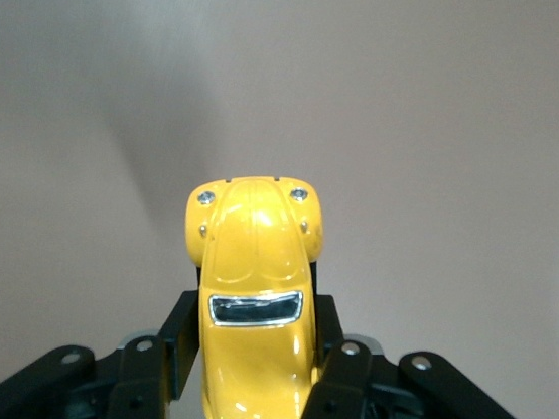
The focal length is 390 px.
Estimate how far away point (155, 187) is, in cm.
27.1
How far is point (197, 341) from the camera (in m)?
0.155
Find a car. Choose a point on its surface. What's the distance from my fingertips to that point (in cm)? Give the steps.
Where the fingertips would meet: at (257, 329), depth ≈ 16.4 cm
Car: at (253, 228), depth ≈ 12.7 cm
Ahead = object depth - fingertip depth = 12.7 - 16.4 = -3.7 cm
Right of the fingertips ≈ 0.1 cm
Down from the fingertips ≈ -4.7 cm
Total distance = √(ahead² + right² + down²) = √((-3.7)² + 0.1² + (-4.7)²) = 6.0 cm
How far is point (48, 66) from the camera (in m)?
0.250
